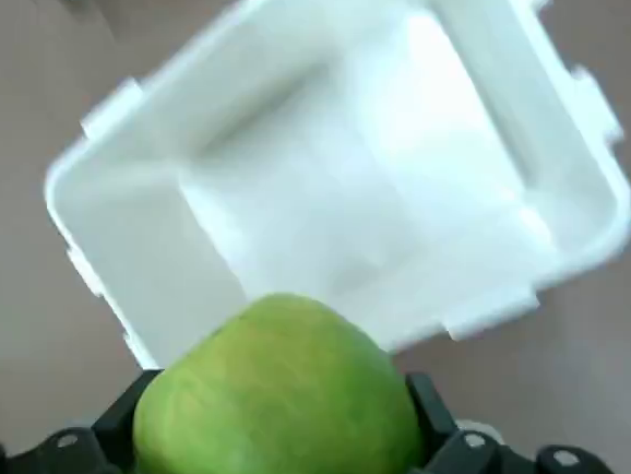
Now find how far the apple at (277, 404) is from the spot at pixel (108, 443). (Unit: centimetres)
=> 4.5cm
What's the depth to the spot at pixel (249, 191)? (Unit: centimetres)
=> 28.6cm
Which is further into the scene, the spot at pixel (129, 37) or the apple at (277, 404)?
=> the spot at pixel (129, 37)
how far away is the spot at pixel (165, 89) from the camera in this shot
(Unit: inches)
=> 6.8in
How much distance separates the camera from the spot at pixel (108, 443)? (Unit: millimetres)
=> 105mm
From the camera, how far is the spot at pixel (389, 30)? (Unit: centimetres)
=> 23.8cm
